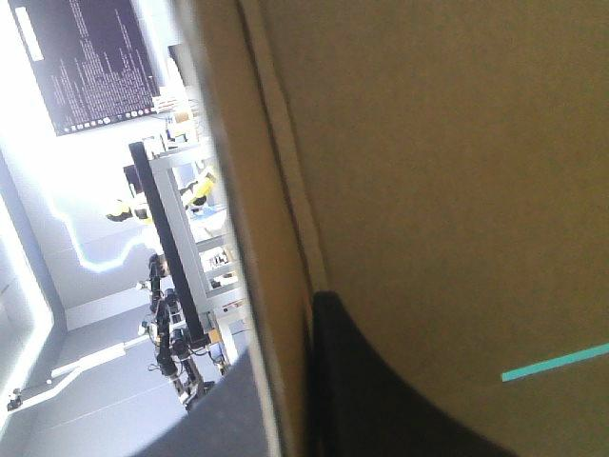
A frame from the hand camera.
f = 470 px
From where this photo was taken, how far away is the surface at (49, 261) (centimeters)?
421.9 cm
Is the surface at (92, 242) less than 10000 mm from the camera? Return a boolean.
True
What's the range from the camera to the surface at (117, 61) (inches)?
150.5 in
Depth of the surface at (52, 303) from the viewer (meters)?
4.173 m
